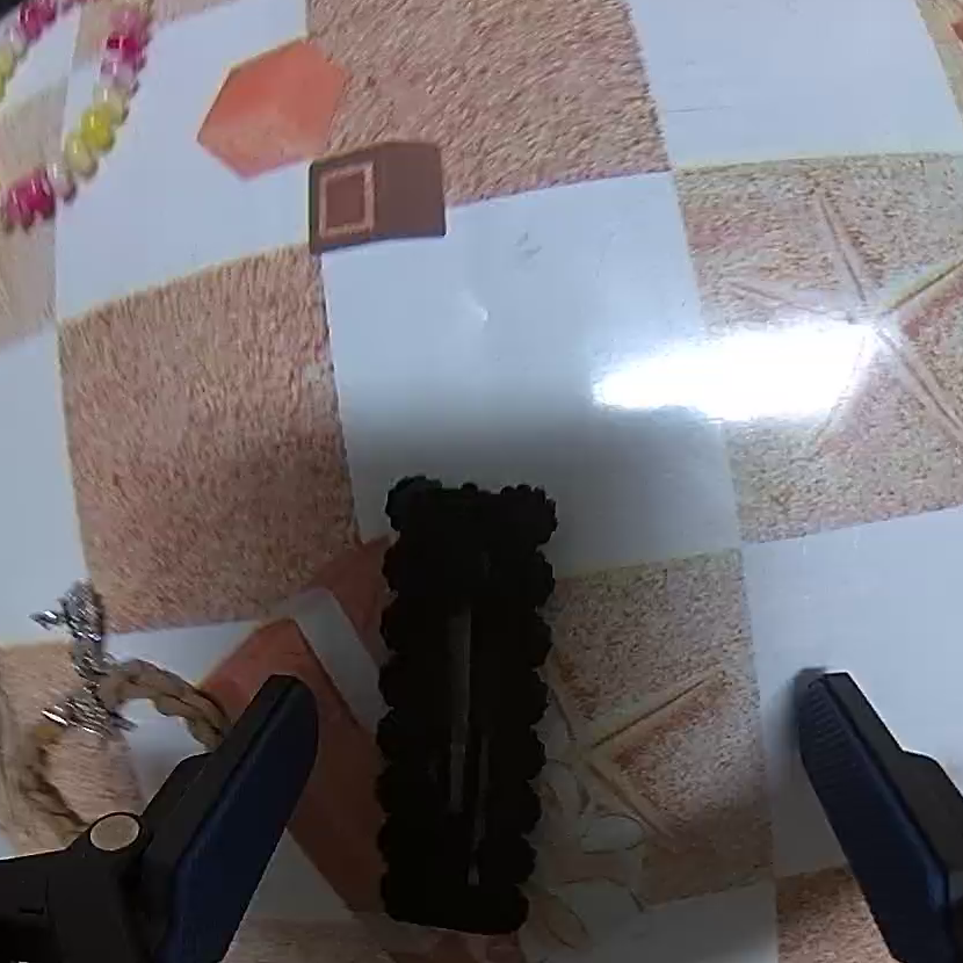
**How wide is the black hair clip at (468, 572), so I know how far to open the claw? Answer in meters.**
~0.027 meters

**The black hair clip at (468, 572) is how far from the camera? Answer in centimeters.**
~11.3 centimeters

